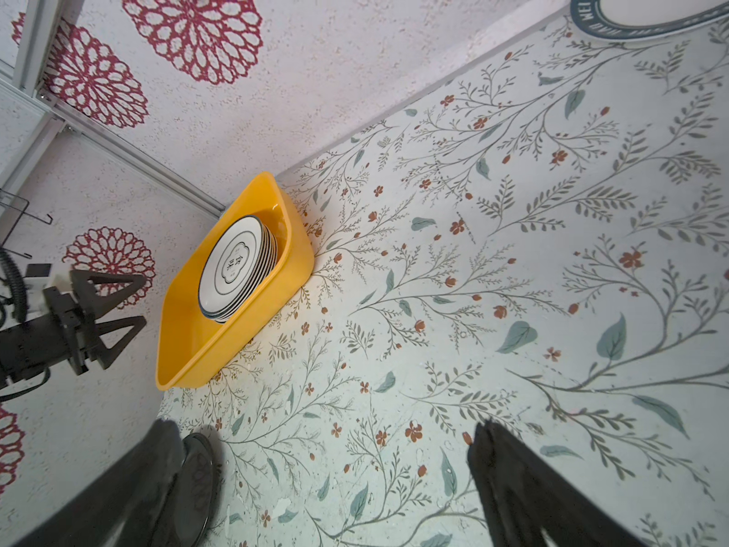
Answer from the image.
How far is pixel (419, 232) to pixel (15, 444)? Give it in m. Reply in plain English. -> A straight line from pixel (419, 232) to pixel (15, 444) would be 0.729 metres long.
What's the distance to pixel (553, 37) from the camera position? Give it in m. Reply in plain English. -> Along the camera's viewing axis, pixel (553, 37) is 0.369 metres out.
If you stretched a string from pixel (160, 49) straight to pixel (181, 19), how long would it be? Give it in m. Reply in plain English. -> The straight-line distance between pixel (160, 49) and pixel (181, 19) is 0.073 metres.
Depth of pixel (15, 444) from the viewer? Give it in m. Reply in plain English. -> The camera's distance to pixel (15, 444) comes out to 0.460 metres.
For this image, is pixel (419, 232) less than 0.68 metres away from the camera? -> Yes.
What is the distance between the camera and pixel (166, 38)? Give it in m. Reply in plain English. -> Seen from the camera, pixel (166, 38) lies at a depth of 0.450 metres.
